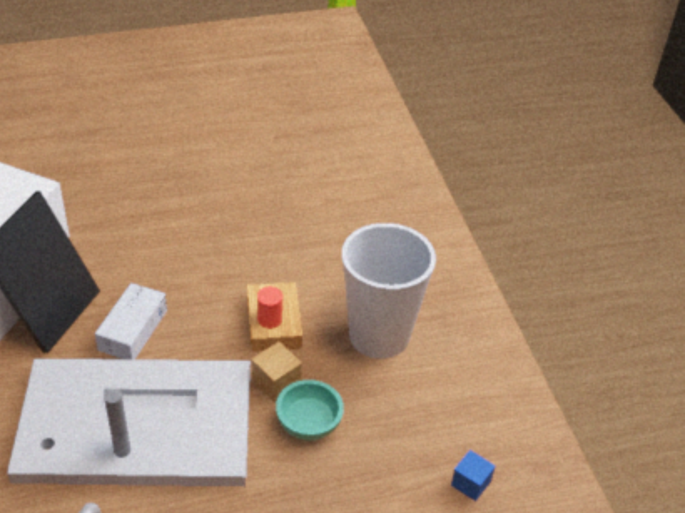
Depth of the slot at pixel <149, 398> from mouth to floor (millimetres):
8 mm
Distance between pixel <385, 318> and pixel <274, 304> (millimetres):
92 mm
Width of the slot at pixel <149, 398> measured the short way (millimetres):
18 mm
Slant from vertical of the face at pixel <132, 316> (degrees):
90°
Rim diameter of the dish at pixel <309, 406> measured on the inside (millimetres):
45 mm
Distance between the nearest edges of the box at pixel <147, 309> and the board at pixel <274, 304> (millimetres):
71 mm
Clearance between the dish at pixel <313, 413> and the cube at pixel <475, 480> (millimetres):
94 mm
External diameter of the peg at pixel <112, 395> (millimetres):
13 mm
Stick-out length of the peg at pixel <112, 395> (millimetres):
68 mm
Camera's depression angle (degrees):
44°
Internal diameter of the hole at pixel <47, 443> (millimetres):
11 mm
